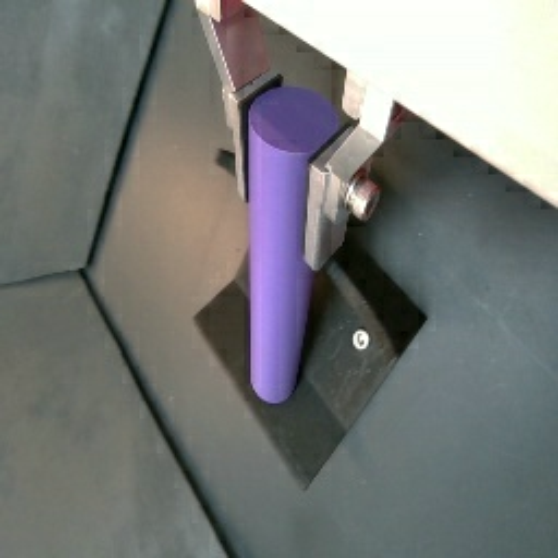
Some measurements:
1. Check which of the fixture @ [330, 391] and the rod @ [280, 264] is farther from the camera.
The fixture.
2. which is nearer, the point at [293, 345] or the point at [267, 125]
The point at [267, 125].
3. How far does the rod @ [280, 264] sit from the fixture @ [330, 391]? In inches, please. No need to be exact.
4 in.
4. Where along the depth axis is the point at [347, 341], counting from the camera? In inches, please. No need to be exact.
9 in.
